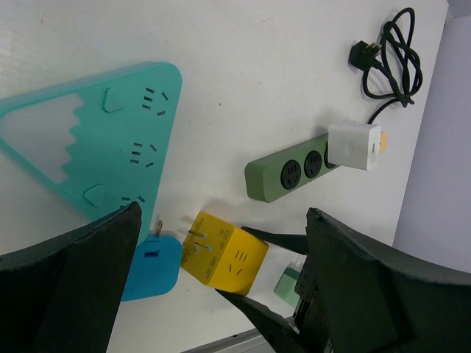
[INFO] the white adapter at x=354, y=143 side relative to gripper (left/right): Right.
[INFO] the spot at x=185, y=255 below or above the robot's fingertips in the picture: Below.
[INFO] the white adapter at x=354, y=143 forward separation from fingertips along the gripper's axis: 181 millimeters.
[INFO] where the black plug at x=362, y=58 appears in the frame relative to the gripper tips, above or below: Above.
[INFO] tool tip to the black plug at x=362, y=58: 393 millimeters.
